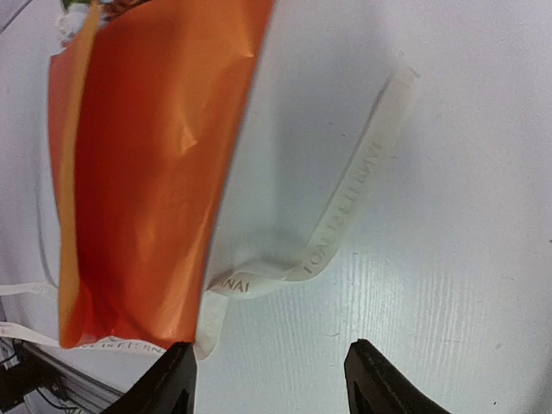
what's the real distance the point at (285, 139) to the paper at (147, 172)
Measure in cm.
11.4
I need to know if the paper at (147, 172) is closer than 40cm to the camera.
yes
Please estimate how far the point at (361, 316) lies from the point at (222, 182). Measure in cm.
16.1
